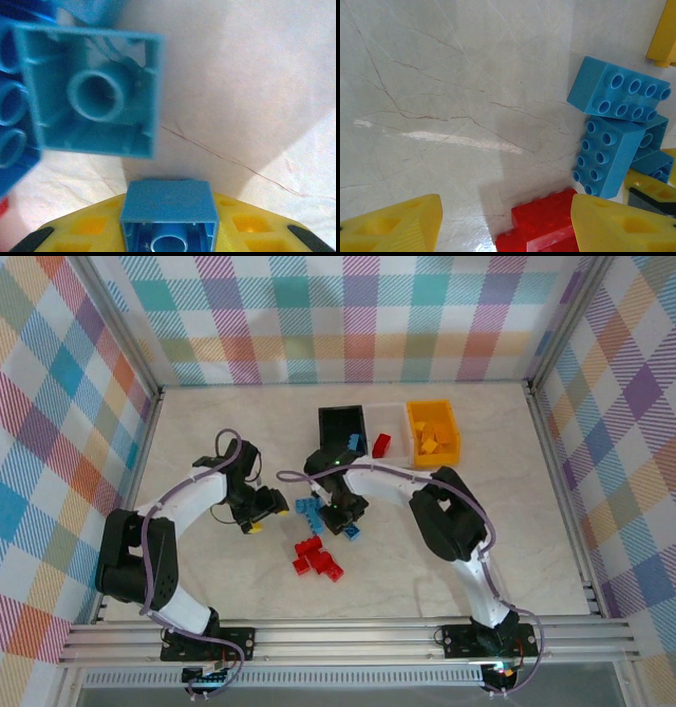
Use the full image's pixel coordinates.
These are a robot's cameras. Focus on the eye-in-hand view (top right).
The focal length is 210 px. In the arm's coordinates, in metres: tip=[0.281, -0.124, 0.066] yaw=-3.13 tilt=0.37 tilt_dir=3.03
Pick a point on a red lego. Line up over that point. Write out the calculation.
Red lego: pixel (542, 223)
Spot straight below the gripper: (477, 146)
Offset right in the picture ≈ 0.041 m
Offset up in the picture ≈ -0.070 m
Picture right, in the arm's axes = (cos(yaw), sin(yaw)) = (cos(-3.13), sin(-3.13)) = (-1.000, -0.012)
Picture up, in the arm's axes = (-sin(yaw), cos(yaw)) = (0.012, -1.000)
Move = offset right * picture right + offset up * picture up = 0.041 * (-1.000, -0.012) + (-0.070) * (0.012, -1.000) = (-0.042, 0.070) m
New position = tip + move = (0.281, -0.124) + (-0.042, 0.070) = (0.239, -0.054) m
Distance to move = sqrt((-0.042)^2 + 0.070^2) = 0.082 m
Lined up before the move (within 0.02 m)? 0.082 >= 0.02, so no
